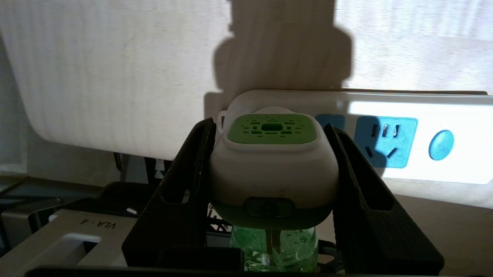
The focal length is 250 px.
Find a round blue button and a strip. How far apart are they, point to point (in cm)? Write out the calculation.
Round blue button: at (441, 144), depth ≈ 18.2 cm
Strip: at (442, 111), depth ≈ 17.1 cm
Difference across the image ≈ 2.5 cm
Depth difference = 18.2 − 17.1 = 1.1 cm
Distance = √(difference across the image² + depth difference²) = √(2.5² + 1.1²) = 2.7 cm
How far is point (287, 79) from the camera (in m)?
0.186
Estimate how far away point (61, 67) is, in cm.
20.8
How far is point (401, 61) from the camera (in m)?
0.168
